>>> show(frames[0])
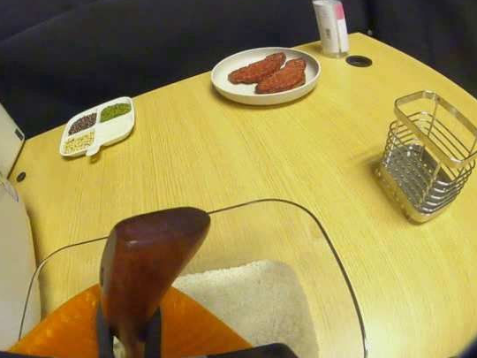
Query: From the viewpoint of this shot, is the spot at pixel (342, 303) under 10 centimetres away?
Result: No.
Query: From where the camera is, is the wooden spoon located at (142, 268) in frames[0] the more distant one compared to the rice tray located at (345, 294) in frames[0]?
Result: No.
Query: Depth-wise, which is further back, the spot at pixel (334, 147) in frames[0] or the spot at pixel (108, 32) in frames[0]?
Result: spot at pixel (108, 32) in frames[0]
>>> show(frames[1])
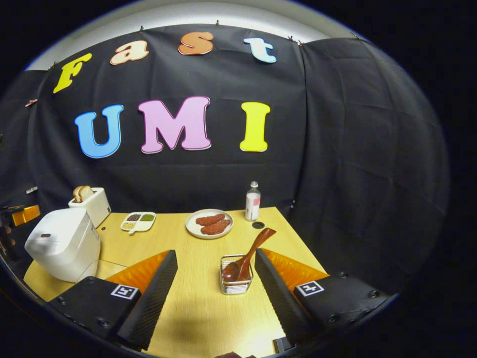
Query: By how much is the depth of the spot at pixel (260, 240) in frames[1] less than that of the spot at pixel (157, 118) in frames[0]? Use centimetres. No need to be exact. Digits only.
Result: 15
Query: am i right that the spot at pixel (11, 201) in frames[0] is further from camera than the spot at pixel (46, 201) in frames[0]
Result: No.
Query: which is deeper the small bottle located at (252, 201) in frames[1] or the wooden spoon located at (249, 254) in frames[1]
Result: small bottle
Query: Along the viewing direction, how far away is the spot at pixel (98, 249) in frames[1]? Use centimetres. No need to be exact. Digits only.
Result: 34
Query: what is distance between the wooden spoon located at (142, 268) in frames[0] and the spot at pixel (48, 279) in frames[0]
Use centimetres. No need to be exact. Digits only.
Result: 29
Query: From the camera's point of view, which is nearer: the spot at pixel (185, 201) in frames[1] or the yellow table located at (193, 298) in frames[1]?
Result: yellow table located at (193, 298) in frames[1]
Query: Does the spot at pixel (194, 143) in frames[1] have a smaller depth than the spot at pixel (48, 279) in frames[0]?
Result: No.
